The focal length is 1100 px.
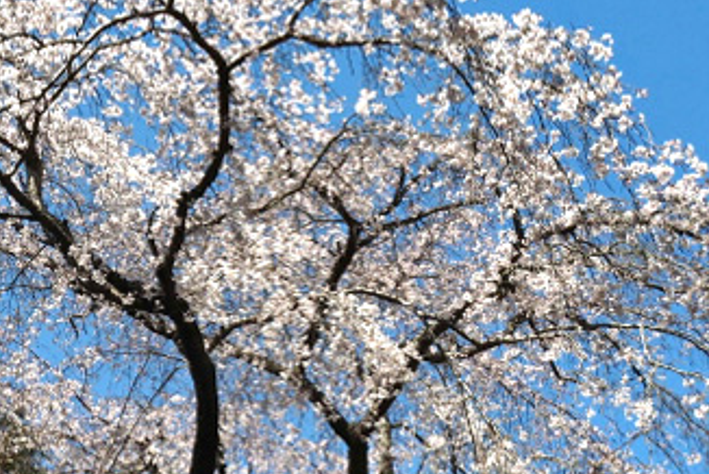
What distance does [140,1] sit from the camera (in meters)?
7.13

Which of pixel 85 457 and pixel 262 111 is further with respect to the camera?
pixel 85 457

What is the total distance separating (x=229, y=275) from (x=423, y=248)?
7.79 ft

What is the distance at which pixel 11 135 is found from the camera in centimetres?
823

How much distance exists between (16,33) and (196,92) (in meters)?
1.87

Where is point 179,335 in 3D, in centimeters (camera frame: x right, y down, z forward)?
(-118, 66, 734)

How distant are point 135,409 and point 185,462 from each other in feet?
2.91

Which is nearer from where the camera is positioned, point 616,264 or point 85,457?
point 616,264

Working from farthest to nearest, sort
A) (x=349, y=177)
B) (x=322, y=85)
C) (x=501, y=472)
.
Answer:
(x=349, y=177) > (x=322, y=85) > (x=501, y=472)

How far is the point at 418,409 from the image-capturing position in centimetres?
767

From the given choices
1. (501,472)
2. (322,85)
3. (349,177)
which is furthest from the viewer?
(349,177)

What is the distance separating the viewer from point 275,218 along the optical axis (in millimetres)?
9380

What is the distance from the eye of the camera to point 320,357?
314 inches

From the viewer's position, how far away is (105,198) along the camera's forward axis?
9187mm

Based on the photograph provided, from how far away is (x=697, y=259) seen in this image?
315 inches

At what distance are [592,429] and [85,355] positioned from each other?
468cm

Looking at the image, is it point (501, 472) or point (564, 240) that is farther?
point (564, 240)

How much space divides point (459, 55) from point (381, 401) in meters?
2.44

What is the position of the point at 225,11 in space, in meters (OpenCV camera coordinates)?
(-0.89, -1.55, 7.63)

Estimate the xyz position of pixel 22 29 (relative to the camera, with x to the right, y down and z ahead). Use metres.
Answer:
(-2.31, -1.45, 7.64)

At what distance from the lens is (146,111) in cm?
895

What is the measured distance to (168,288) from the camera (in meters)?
7.28

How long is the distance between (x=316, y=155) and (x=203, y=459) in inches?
97.8
